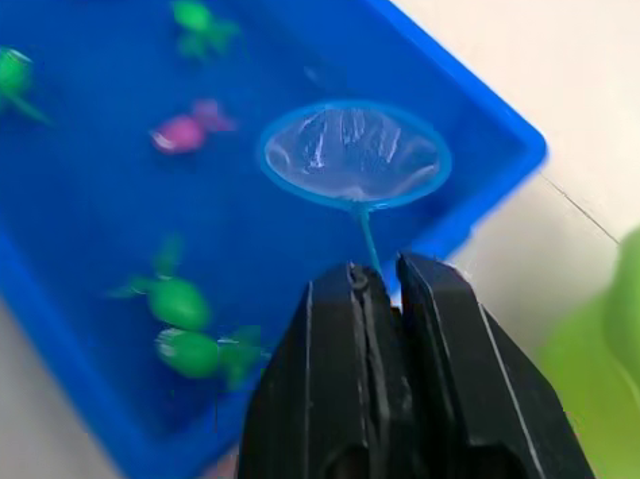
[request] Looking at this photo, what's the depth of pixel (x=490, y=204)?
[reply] 21.4cm
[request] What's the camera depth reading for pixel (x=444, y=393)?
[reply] 6.0cm
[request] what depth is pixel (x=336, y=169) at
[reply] 20.9cm
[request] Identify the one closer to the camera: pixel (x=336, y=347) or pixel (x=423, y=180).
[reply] pixel (x=336, y=347)
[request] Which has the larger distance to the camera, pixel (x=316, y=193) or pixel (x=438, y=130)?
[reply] pixel (x=438, y=130)
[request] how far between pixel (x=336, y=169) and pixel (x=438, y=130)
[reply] 7.8cm
